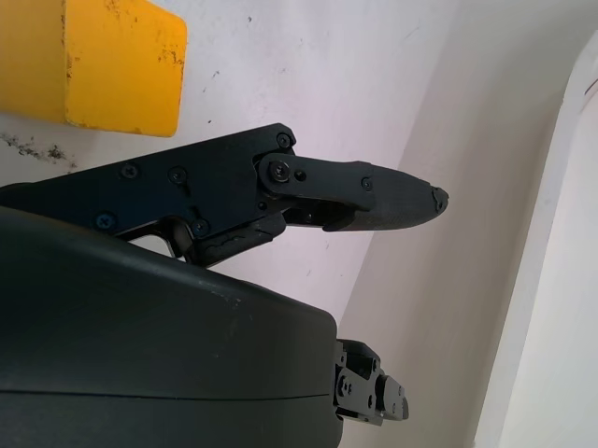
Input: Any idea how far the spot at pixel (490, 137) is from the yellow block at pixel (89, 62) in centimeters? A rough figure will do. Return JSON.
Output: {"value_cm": 88}
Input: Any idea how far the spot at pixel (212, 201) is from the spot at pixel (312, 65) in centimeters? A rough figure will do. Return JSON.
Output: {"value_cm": 29}
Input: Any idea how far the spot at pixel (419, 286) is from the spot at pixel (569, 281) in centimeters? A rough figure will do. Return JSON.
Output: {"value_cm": 28}
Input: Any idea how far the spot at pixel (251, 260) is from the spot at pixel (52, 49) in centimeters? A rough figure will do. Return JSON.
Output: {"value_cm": 24}
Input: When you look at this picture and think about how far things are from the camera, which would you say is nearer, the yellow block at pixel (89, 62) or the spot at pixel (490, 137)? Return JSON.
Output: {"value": "yellow block at pixel (89, 62)"}
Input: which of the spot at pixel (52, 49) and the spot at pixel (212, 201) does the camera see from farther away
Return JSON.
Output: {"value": "spot at pixel (52, 49)"}
